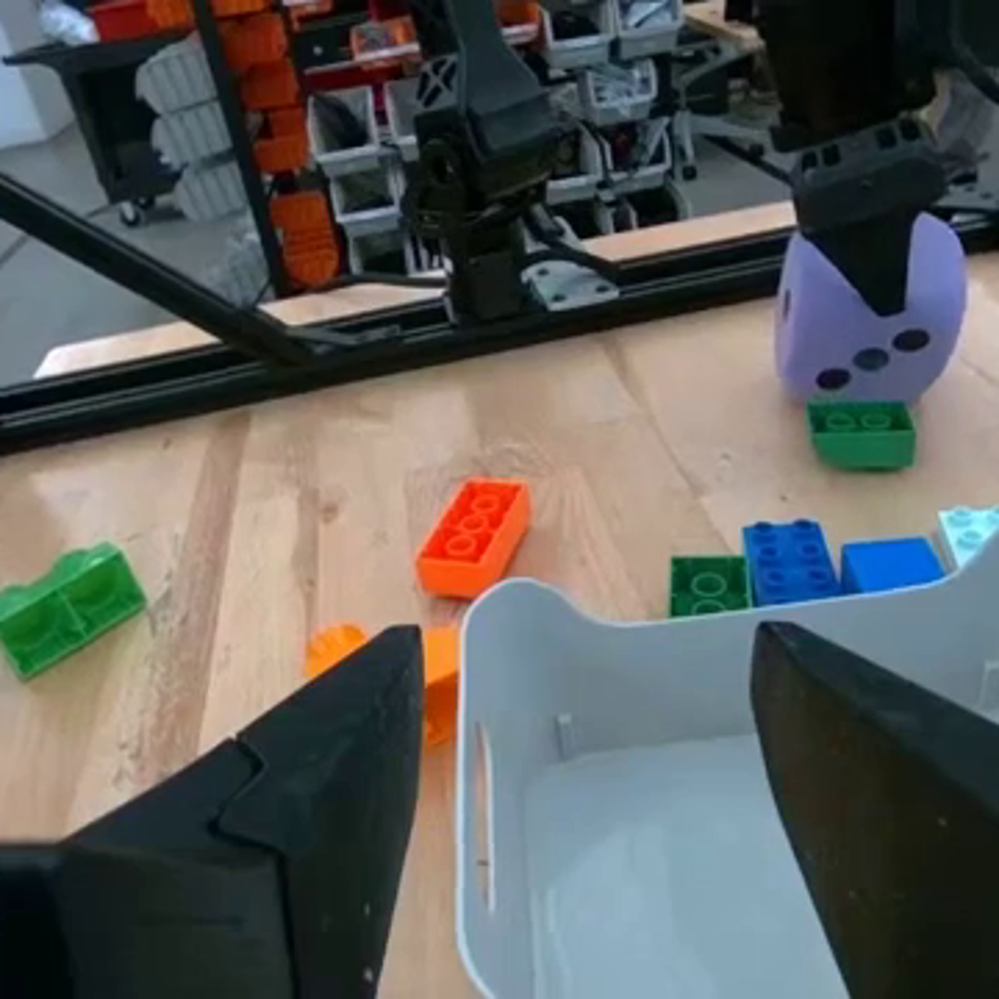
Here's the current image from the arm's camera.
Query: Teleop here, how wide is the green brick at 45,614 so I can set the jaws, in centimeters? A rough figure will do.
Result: 4 cm
